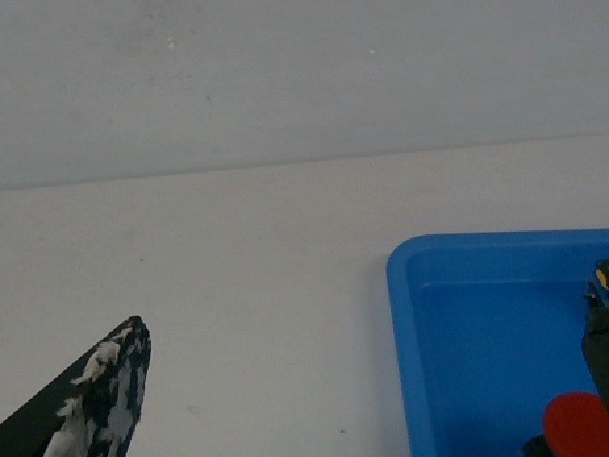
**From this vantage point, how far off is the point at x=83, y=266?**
Roughly 16.9 in from the viewpoint.

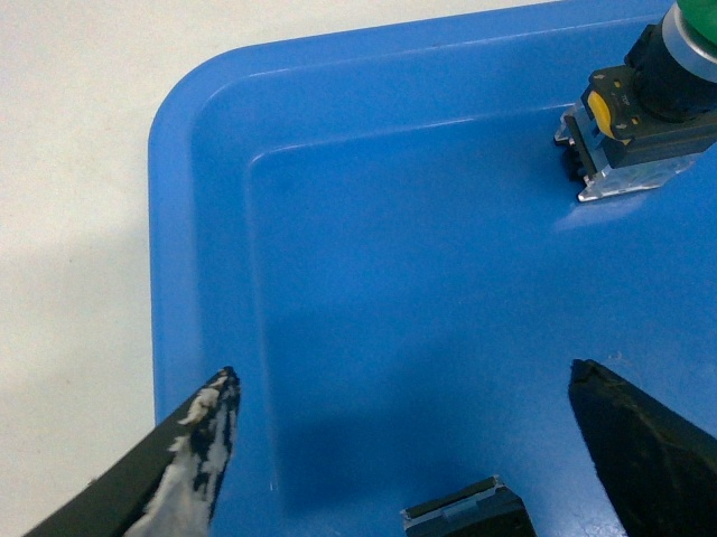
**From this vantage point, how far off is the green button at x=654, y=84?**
Roughly 4.9 in from the viewpoint.

